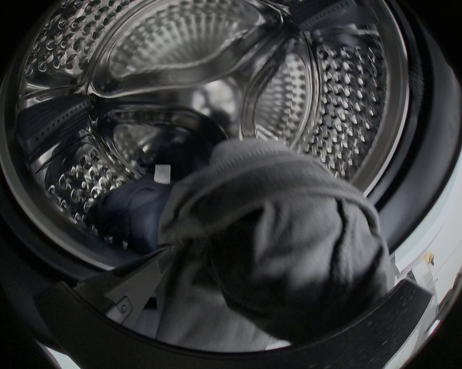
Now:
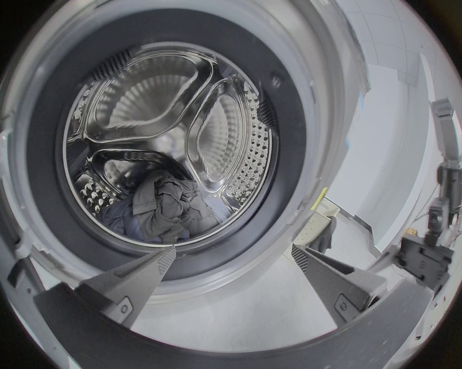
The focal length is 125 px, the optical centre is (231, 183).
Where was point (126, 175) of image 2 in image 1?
[144, 147]
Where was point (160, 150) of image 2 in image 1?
[199, 108]
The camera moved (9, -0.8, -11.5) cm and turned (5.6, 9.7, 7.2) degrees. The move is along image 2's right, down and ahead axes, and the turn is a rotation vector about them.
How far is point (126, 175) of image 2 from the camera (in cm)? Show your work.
Match in image 1: (144, 147)
Lens distortion: too large to triangulate
Depth by eye ≈ 31.7 cm
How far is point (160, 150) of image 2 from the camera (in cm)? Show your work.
Match in image 1: (199, 108)
Lens distortion: too large to triangulate
Depth by eye ≈ 31.6 cm
